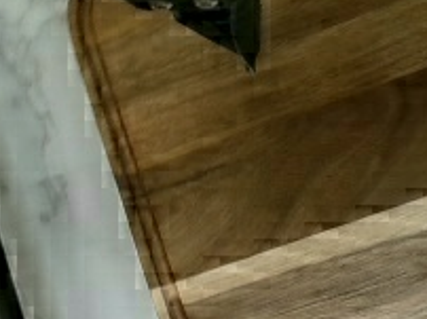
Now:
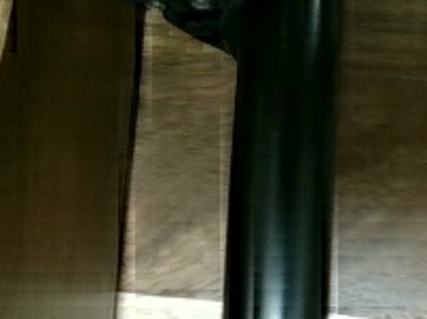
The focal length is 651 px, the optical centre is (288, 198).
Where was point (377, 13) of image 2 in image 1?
[333, 67]
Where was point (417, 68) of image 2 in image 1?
[363, 84]
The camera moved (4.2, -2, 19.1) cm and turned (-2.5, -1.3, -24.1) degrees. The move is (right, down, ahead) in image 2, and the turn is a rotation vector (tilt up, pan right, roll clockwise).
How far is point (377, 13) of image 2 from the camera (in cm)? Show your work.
Same point in image 1: (333, 67)
Lens distortion: small
Corrected for the turn = (333, 67) rotated by (2.5, 1.3, 24.1) degrees = (404, 71)
Shift in y = 71 − 13 = 58 px
Pixels from centre = 71 − 198 = -127 px
Depth = (focal length × move down − pixels from centre × move ahead) ÷ shift = (651 × (-2) − (-127) × 19.1) ÷ 58 = (-1302 − (-2425.7)) ÷ 58 = 1123.7 ÷ 58 = 19.4 cm
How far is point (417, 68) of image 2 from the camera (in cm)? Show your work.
Same point in image 1: (363, 84)
Lens distortion: small
Corrected for the turn = (363, 84) rotated by (2.5, 1.3, 24.1) degrees = (425, 99)
Shift in y = 99 − 68 = 31 px
Pixels from centre = 99 − 198 = -99 px
Depth = (focal length × move down − pixels from centre × move ahead) ÷ shift = (651 × (-2) − (-99) × 19.1) ÷ 31 = (-1302 − (-1890.9)) ÷ 31 = 588.9 ÷ 31 = 19.0 cm
